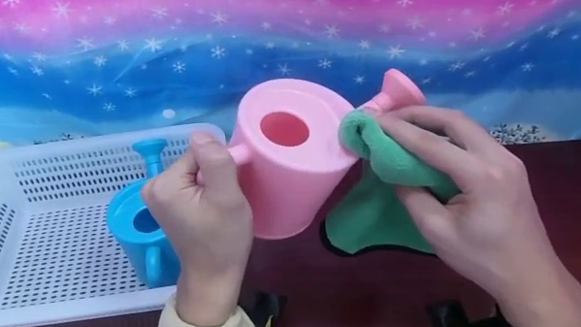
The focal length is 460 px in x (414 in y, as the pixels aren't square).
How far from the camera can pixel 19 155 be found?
0.589m

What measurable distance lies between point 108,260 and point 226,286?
317 millimetres

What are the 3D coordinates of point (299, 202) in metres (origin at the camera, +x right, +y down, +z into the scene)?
(0.006, 0.032, 0.352)

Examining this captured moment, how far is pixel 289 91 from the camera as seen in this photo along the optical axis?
0.333 metres

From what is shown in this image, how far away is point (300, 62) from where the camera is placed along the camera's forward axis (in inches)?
21.46

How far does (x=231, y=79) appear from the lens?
0.578 m

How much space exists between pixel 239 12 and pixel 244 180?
0.858 feet

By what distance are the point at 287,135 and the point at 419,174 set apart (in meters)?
0.089

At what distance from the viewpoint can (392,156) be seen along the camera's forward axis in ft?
0.971

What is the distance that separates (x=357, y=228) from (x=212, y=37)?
1.010 ft

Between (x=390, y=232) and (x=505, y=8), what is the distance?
280mm

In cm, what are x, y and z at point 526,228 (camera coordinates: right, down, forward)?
(13.8, 4.1, 29.1)

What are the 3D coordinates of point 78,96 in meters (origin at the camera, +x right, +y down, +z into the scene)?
(-0.259, -0.090, 0.530)

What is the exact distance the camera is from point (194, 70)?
1.818 feet

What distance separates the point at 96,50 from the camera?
0.485 meters

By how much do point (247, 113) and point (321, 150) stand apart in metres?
0.058

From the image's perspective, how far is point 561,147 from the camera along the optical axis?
745mm

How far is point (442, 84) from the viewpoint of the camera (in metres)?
0.592
